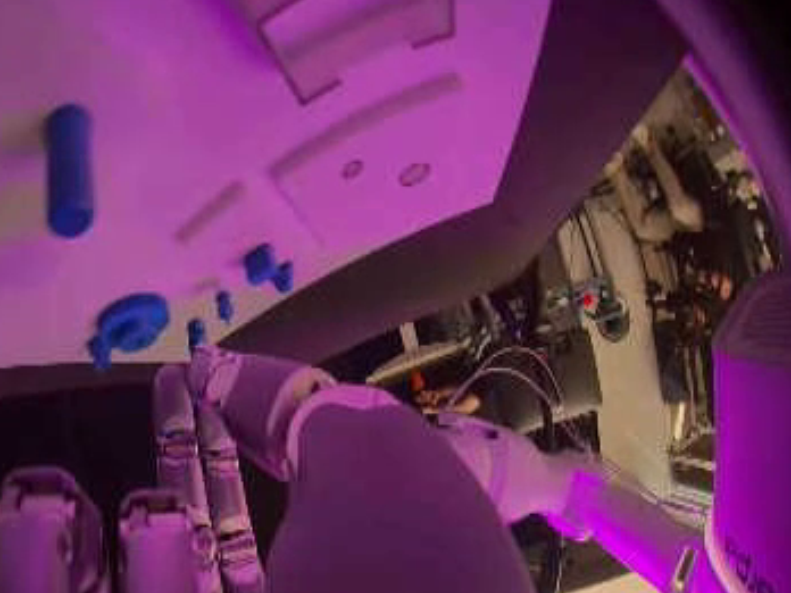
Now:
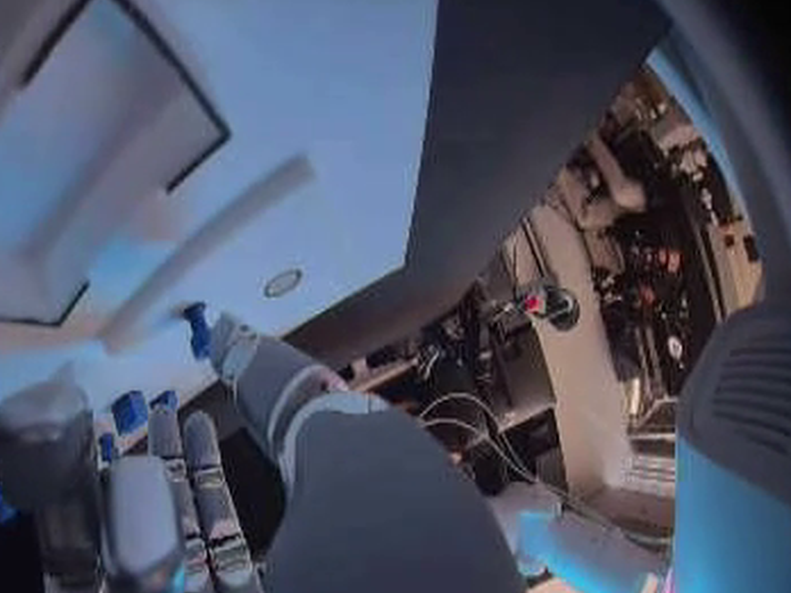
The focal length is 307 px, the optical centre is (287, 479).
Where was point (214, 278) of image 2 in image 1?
[377, 144]
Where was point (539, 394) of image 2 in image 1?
[587, 393]
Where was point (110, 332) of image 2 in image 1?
[286, 162]
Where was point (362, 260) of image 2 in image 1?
[466, 182]
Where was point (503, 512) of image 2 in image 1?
[552, 473]
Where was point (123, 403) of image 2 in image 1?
[258, 253]
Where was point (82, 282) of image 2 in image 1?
[333, 78]
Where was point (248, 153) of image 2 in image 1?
[432, 55]
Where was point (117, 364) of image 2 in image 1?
[272, 203]
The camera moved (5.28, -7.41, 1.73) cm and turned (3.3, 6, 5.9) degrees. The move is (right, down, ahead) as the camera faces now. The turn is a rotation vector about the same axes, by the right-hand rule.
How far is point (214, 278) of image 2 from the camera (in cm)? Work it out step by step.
In image 1: (377, 144)
Lens distortion: too large to triangulate
Depth by eye ≈ 12.2 cm
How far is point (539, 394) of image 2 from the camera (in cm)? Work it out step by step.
In image 1: (587, 393)
Lens distortion: too large to triangulate
Depth by eye ≈ 114.6 cm
